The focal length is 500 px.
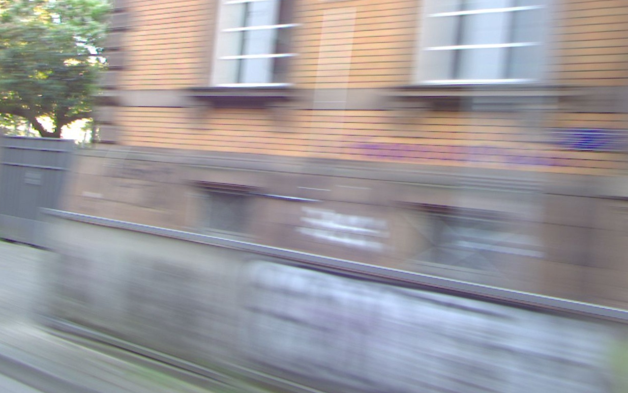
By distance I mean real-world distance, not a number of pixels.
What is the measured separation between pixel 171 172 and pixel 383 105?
3.13m

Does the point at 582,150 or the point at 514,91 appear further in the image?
the point at 582,150

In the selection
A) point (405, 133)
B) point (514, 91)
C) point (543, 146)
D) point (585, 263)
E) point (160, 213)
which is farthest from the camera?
point (160, 213)

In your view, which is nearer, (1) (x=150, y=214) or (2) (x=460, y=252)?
(2) (x=460, y=252)

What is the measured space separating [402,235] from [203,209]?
290 centimetres

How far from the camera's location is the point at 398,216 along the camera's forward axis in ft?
18.4

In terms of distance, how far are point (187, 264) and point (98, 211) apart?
4643 millimetres

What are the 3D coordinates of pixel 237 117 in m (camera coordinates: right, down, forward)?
(-1.07, -1.04, 6.91)

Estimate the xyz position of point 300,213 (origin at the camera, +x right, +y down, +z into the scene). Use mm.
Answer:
(-174, 202, 6182)

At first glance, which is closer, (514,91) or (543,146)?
(514,91)

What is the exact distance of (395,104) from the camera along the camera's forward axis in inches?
235

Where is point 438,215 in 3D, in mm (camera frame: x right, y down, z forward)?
(1382, 203, 5717)

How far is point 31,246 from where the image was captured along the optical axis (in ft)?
27.2

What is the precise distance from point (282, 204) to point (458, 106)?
2.33 meters

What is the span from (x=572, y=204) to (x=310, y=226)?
2.76 m

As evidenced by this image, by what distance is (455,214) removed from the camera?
5.43 meters

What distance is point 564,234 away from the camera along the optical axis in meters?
5.00

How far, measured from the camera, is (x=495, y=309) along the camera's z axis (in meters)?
2.81

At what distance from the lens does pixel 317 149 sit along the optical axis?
20.9 feet

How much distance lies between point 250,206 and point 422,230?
227cm

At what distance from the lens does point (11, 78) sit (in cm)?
1194

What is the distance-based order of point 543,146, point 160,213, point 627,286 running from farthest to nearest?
point 160,213
point 543,146
point 627,286

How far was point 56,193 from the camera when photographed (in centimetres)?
822
